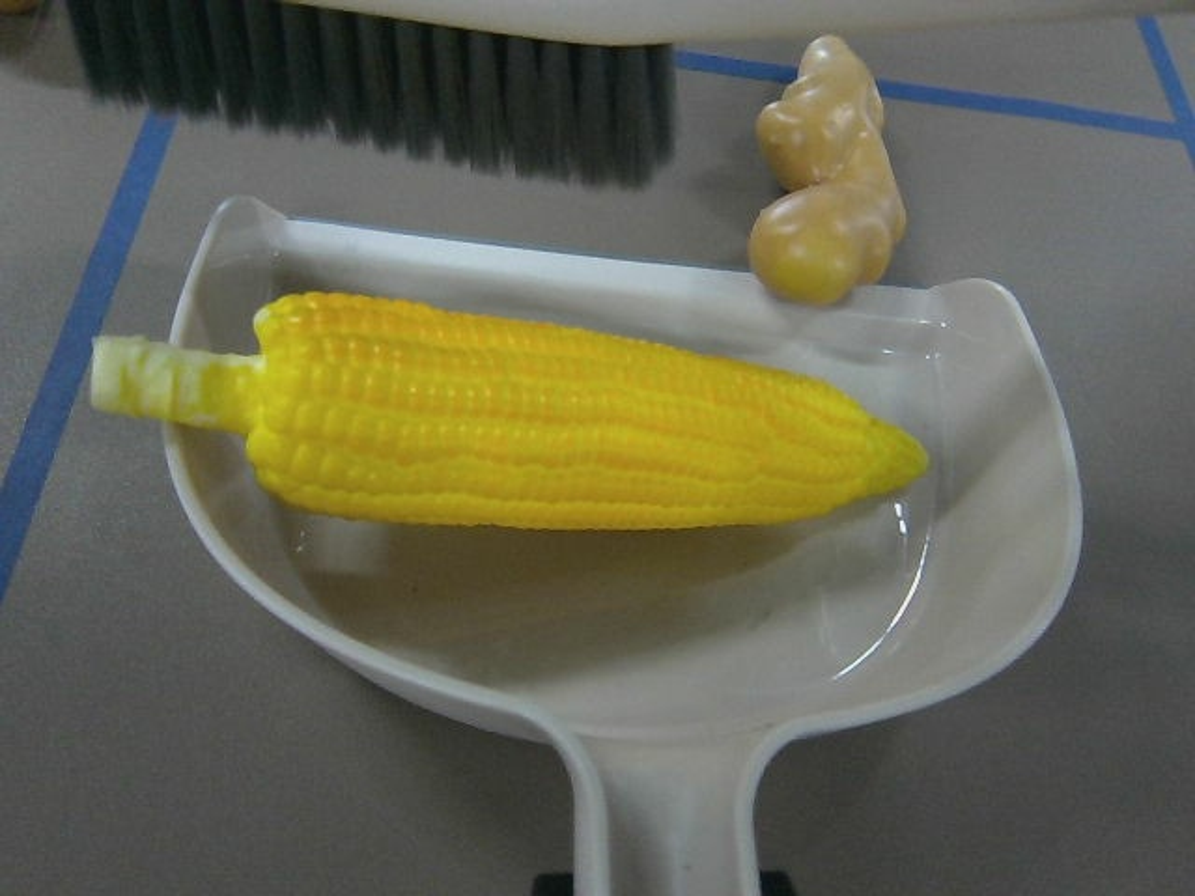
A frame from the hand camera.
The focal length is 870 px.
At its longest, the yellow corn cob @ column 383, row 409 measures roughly 0.209 m.
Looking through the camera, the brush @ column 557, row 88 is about 0.164 m away.
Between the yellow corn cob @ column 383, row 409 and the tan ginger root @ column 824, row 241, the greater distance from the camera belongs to the tan ginger root.
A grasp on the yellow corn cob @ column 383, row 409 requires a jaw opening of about 0.047 m.
